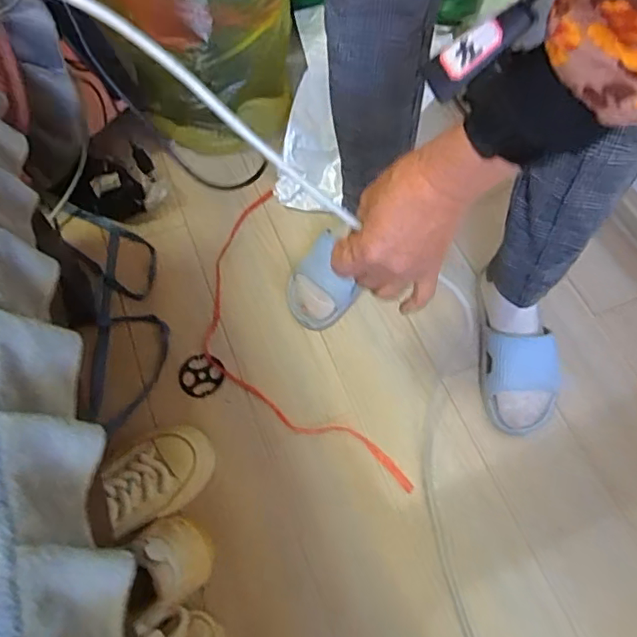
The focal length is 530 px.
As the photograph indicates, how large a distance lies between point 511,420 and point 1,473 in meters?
0.65

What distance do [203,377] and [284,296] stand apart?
0.560 feet

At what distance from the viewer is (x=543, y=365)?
747mm

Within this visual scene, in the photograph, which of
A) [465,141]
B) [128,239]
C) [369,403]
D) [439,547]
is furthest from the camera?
[128,239]

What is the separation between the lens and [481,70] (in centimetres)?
32.8

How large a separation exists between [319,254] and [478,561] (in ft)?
1.49

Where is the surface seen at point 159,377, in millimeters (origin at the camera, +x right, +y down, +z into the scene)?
(-222, 82, 740)

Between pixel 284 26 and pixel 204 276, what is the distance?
43.8 centimetres

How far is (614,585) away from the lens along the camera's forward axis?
2.264 ft

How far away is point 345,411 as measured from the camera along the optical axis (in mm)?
744

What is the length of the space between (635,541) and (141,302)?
745 mm

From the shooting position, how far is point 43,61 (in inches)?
18.00

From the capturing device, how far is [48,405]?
0.25 metres

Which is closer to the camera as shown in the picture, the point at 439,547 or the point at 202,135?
the point at 439,547

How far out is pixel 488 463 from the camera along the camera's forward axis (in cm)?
72.6

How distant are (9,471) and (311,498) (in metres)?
0.54

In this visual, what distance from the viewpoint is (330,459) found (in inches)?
28.63

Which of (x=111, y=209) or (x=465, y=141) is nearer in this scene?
(x=465, y=141)

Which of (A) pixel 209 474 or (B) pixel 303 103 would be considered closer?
(A) pixel 209 474

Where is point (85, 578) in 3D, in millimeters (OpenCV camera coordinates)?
(-93, 103, 212)

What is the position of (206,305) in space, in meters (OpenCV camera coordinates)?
(-0.169, -0.019, 0.797)

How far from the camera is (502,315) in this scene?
748 mm

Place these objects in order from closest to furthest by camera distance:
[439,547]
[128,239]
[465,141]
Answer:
1. [465,141]
2. [439,547]
3. [128,239]
